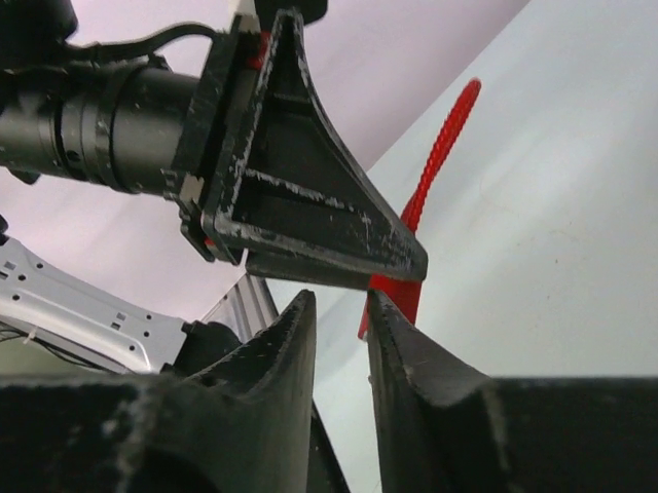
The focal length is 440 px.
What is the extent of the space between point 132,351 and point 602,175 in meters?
0.487

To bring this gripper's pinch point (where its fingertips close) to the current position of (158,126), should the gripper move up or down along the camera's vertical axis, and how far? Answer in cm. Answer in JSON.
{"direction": "up", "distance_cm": 6.5}

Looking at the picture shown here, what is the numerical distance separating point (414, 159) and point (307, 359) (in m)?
0.571

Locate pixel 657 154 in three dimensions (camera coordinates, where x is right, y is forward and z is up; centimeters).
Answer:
(29.5, 38.5, 8.3)

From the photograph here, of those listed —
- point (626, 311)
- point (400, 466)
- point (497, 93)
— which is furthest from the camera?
point (497, 93)

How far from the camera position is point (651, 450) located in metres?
0.031

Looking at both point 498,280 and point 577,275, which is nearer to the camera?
point 577,275

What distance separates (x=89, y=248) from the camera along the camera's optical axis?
0.722m

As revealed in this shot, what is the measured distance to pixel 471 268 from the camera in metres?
0.458

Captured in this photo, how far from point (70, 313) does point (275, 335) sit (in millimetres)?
394

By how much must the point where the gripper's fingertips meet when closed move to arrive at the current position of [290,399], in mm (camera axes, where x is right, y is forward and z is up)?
(-12, -61, -13)

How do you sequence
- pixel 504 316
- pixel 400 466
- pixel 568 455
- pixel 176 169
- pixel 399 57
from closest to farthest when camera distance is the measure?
1. pixel 568 455
2. pixel 400 466
3. pixel 176 169
4. pixel 504 316
5. pixel 399 57

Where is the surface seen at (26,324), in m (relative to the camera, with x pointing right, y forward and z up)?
(-0.286, 0.423, -0.073)

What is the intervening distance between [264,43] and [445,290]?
34.6cm

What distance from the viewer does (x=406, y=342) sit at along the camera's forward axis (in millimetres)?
96

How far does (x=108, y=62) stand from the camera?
7.30 inches

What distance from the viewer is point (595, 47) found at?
0.525 meters

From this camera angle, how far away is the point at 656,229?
34.7 cm

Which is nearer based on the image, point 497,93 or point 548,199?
point 548,199

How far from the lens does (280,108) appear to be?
0.180m

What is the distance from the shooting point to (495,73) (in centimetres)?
64.5

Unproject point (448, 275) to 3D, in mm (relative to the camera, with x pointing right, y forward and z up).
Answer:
(130, 474, -32)

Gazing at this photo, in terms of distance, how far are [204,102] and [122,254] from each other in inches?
25.59

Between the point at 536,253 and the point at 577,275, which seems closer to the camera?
the point at 577,275

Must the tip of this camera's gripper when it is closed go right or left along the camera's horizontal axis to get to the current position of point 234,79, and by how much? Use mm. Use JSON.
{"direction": "left", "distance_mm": 42}

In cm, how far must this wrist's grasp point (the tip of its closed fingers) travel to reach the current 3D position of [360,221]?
3.8

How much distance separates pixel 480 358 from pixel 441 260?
0.136m
